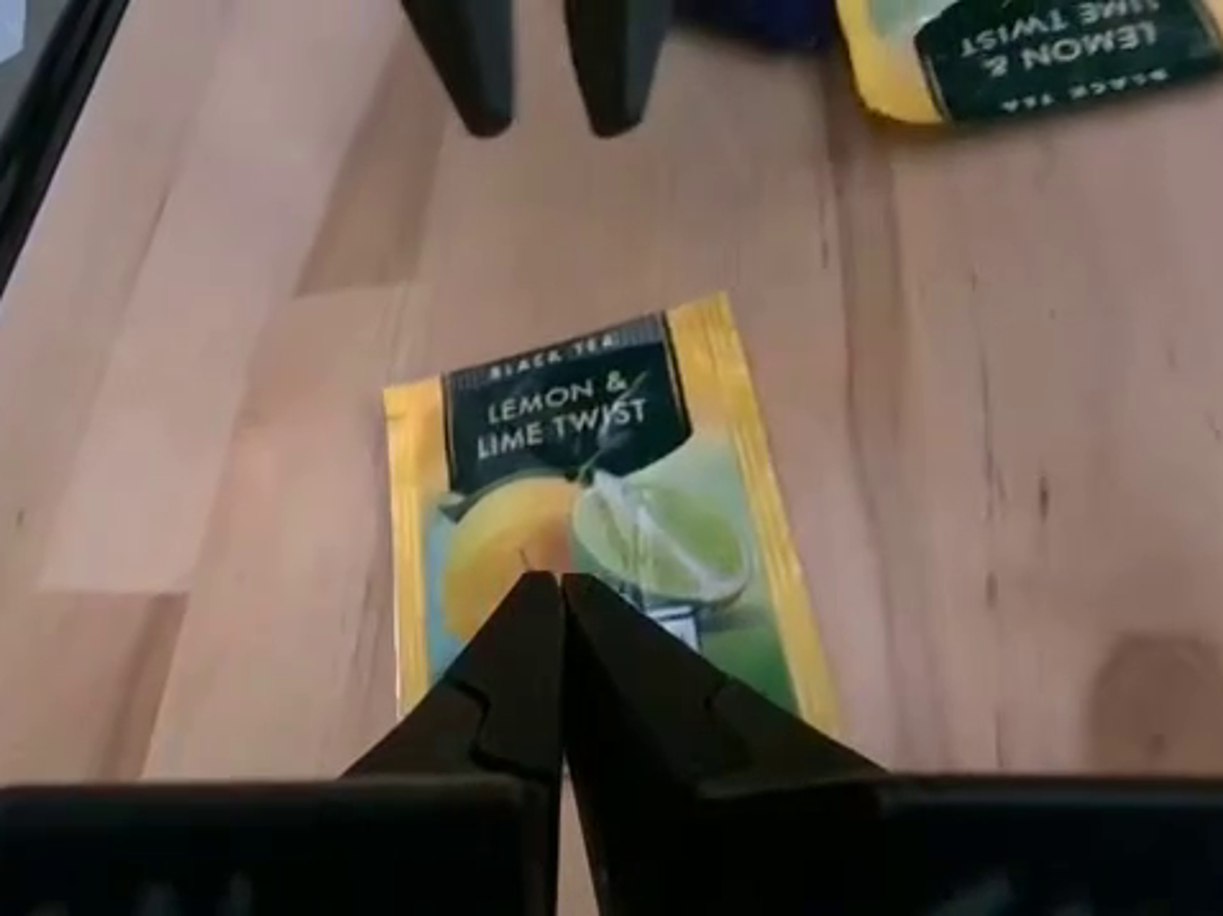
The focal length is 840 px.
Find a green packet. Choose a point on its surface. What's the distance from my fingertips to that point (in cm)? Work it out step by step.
Where the fingertips would meet: at (570, 603), depth ~ 10.9 cm
Green packet: at (582, 459), depth ~ 14.5 cm
Forward = object depth - fingertip depth = 14.5 - 10.9 = 3.6 cm
Right of the fingertips ~ 0.6 cm
Down from the fingertips ~ -1.9 cm
Distance = sqrt(forward**2 + right**2 + down**2) = sqrt(3.6**2 + 0.6**2 + (-1.9)**2) = 4.1 cm
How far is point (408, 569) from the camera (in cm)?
14.9
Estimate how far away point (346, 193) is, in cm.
20.1
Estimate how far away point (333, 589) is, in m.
0.153
